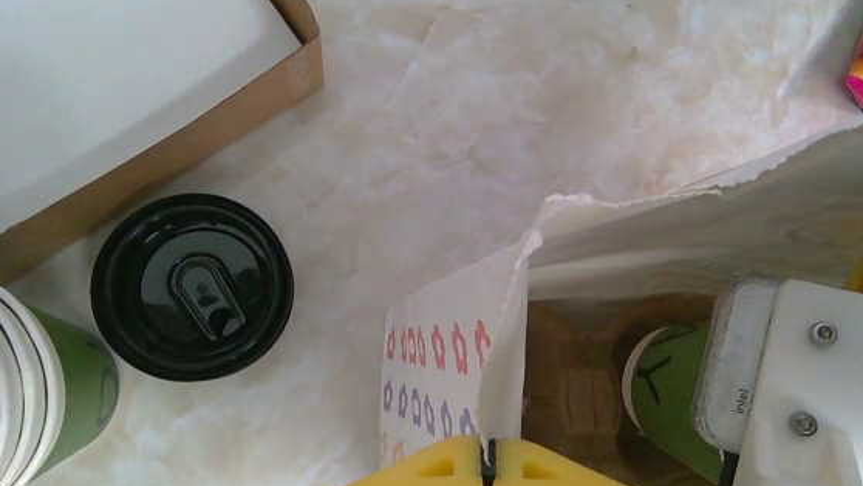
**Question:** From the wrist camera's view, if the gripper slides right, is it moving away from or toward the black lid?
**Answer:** away from

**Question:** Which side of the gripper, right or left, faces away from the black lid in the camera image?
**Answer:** right

